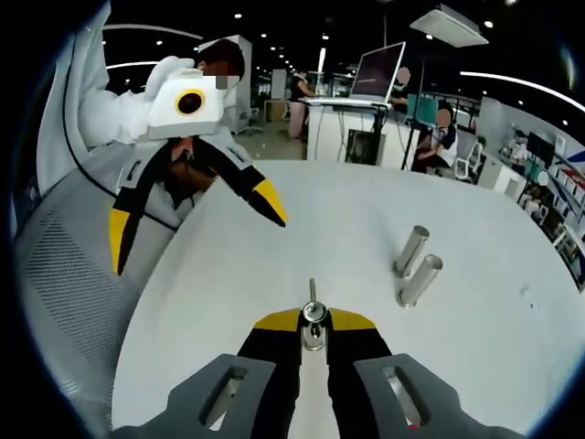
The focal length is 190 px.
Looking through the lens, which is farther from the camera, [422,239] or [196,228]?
[196,228]

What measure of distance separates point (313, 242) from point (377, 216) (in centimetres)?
12.9

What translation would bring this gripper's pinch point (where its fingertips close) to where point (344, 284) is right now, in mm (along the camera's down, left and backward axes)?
(4, -39, -74)

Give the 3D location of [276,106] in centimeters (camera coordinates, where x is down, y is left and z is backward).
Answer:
(-288.6, 67.6, -412.9)

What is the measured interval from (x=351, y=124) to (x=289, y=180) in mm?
1610

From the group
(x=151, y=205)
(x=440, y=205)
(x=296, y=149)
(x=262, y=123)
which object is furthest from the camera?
(x=262, y=123)

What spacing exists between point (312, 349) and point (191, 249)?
0.193m

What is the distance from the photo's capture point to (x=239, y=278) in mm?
198

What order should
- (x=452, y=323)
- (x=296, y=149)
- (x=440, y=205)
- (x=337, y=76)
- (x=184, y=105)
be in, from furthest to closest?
(x=337, y=76), (x=296, y=149), (x=440, y=205), (x=452, y=323), (x=184, y=105)

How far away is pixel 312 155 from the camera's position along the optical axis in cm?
206.2

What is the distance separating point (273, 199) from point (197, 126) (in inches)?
4.20

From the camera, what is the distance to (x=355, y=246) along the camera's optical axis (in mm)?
248

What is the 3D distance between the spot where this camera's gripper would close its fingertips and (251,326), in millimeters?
68

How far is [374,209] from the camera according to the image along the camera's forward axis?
320mm

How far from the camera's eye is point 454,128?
4.776ft

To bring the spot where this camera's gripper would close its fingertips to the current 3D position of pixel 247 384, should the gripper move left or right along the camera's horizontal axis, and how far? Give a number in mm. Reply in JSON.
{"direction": "left", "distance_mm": 22}

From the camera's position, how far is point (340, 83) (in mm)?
3633

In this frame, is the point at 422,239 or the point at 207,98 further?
the point at 422,239

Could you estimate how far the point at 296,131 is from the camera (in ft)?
10.581

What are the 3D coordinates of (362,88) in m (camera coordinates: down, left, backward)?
(-0.530, -0.228, -0.600)

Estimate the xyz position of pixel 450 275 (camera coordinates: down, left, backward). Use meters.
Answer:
(0.071, -0.200, -0.204)

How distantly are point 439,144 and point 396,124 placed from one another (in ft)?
1.889

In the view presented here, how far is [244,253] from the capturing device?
22.8cm

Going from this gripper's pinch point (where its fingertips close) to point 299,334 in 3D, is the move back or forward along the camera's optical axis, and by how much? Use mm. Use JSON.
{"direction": "back", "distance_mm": 45}

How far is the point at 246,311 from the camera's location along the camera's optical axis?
168 mm

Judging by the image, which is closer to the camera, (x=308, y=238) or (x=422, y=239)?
(x=422, y=239)

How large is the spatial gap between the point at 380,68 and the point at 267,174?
54.8 cm
